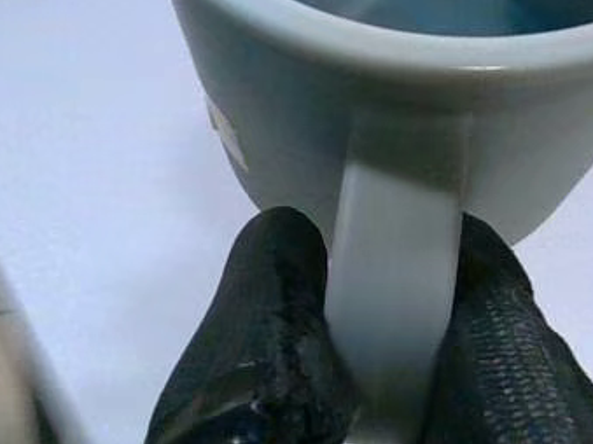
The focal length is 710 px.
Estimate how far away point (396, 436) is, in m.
0.071
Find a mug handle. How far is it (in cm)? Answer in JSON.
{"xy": [396, 240], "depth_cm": 6.9}
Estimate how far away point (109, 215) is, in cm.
32.5
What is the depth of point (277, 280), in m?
0.072
